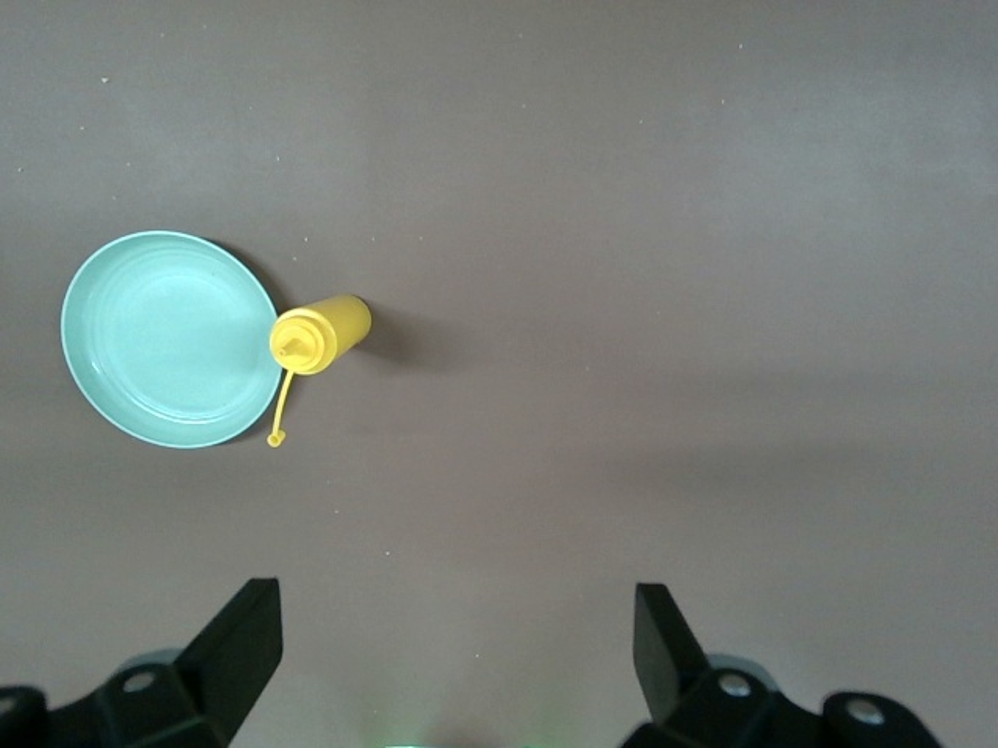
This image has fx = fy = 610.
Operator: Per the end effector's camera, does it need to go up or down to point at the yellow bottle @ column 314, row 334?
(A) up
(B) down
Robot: A
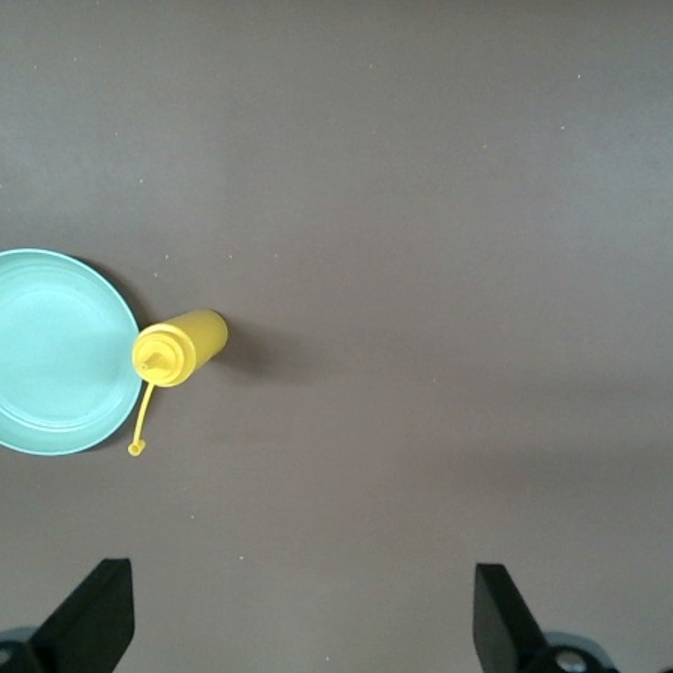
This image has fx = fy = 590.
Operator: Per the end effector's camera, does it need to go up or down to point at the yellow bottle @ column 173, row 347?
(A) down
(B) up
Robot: B
